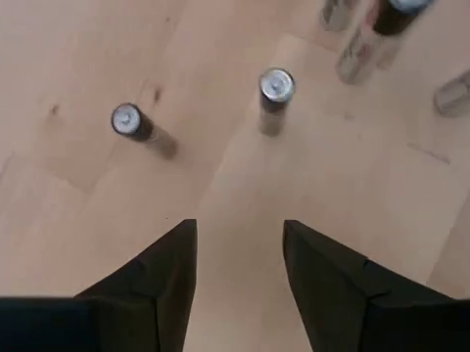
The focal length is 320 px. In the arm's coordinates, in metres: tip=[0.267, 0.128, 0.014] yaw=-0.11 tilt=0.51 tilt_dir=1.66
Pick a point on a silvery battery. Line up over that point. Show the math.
Silvery battery: at (328, 16)
Where the gripper would land: (247, 233)
Offset right in the picture ≈ 0.036 m
Offset up in the picture ≈ 0.090 m
Picture right, in the arm's axes = (cos(yaw), sin(yaw)) = (cos(-0.11), sin(-0.11)) = (0.994, -0.110)
Picture up, in the arm's axes = (-sin(yaw), cos(yaw)) = (0.110, 0.994)
Move = offset right × picture right + offset up × picture up = 0.036 × (0.994, -0.110) + 0.090 × (0.110, 0.994) = (0.046, 0.085) m
Target = tip + move = (0.267, 0.128) + (0.046, 0.085) = (0.313, 0.213) m
Distance to move = √(0.046² + 0.085²) = 0.097 m
Lined up to begin with (within 0.02 m)? 0.097 ≥ 0.02, so no
